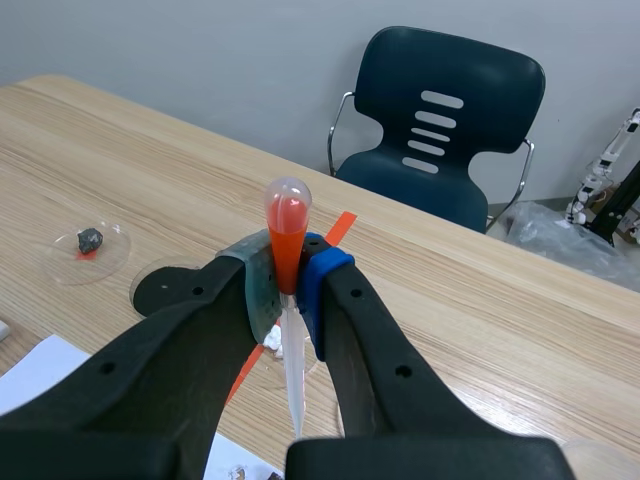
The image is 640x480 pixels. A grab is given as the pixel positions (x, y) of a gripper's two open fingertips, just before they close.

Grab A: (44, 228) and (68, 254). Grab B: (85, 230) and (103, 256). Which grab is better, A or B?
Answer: B

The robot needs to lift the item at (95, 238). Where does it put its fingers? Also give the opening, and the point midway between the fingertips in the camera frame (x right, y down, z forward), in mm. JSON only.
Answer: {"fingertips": [[68, 252], [115, 238]], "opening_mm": 49, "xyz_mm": [-270, 8, 447]}

